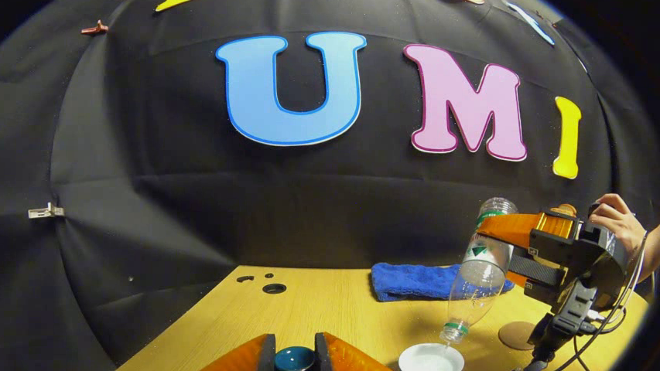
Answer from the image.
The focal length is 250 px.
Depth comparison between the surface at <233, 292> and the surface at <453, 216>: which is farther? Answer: the surface at <453, 216>
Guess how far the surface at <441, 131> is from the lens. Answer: 20.7 in
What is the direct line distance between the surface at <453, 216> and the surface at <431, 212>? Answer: 2.5 in
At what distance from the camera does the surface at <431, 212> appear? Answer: 22.3 in
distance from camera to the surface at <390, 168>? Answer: 21.5 in
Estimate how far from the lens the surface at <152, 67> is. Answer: 18.2 in
